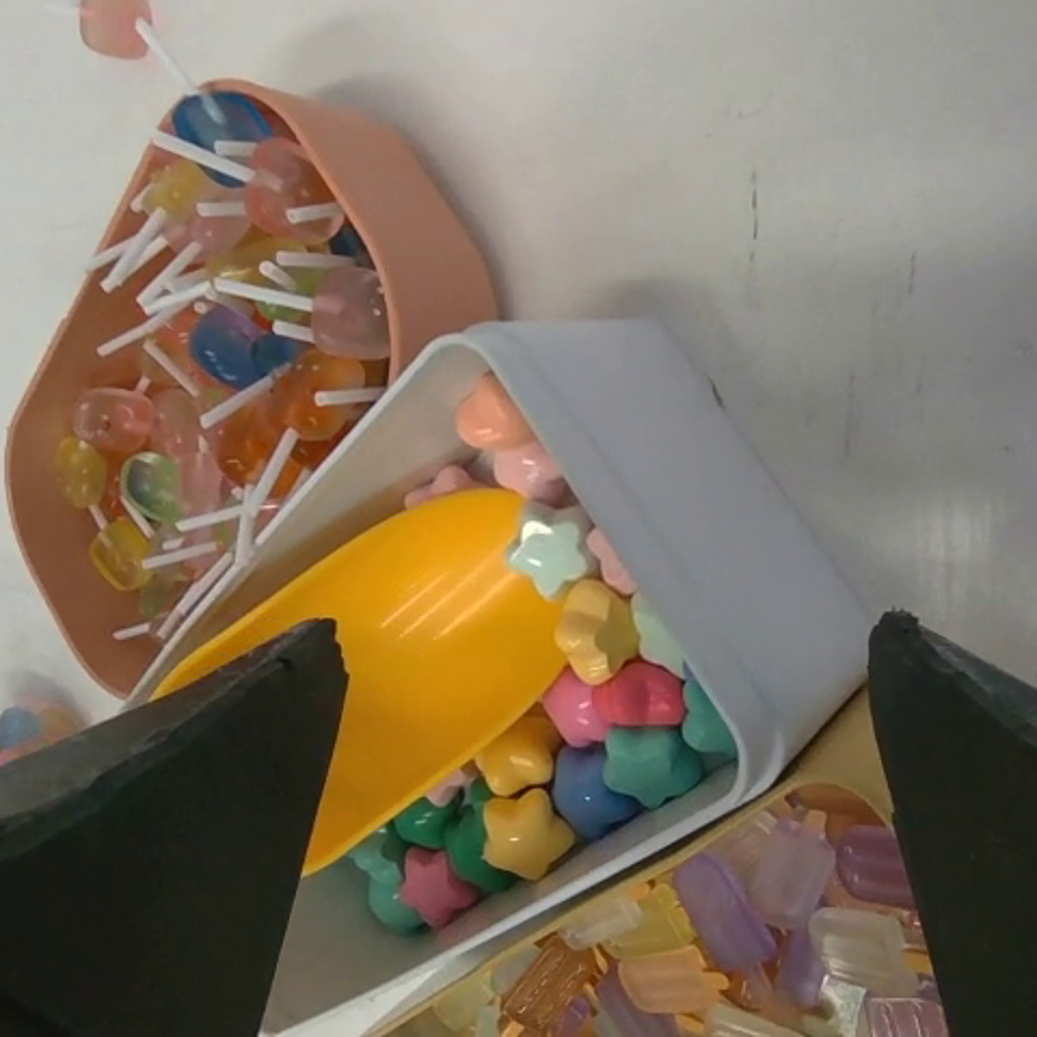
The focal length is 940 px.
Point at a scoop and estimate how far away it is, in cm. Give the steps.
Position in the image: (385, 651)
Edge pixels: (313, 565), (463, 766)
Size in the image = sqrt((463 - 313)^2 + (766 - 565)^2) = 251 px
Actual size: about 5.5 cm
Depth = focal length * actual size / size in the image = 940 * 5.5 / 251 = 20.6 cm
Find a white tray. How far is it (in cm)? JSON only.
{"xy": [709, 519], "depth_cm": 18.0}
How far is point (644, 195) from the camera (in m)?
0.21
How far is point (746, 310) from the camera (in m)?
0.20
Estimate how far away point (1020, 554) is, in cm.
17.9
